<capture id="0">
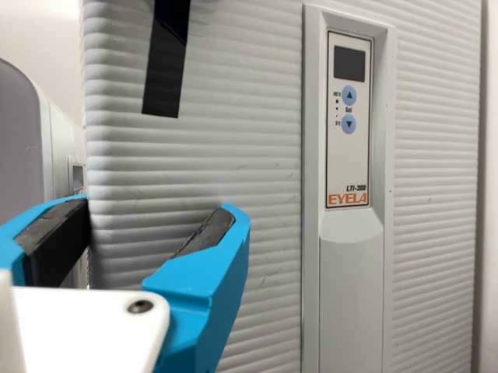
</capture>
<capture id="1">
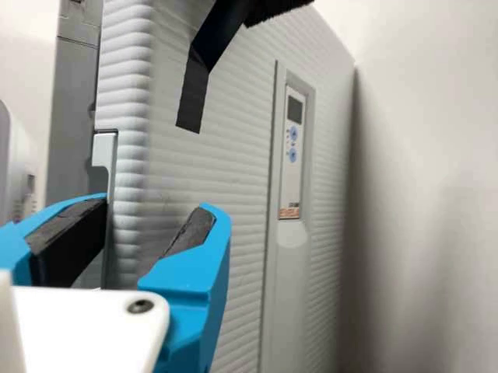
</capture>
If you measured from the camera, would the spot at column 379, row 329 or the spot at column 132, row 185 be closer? the spot at column 132, row 185
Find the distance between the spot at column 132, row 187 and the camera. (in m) 0.124 meters
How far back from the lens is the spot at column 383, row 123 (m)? 0.350 meters
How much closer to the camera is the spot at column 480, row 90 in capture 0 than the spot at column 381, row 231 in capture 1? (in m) 0.105 meters
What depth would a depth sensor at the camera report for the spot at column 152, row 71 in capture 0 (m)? 0.147 meters
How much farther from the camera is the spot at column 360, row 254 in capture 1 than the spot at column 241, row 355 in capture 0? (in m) 0.169 meters
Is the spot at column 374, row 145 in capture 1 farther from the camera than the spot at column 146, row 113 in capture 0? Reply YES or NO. YES
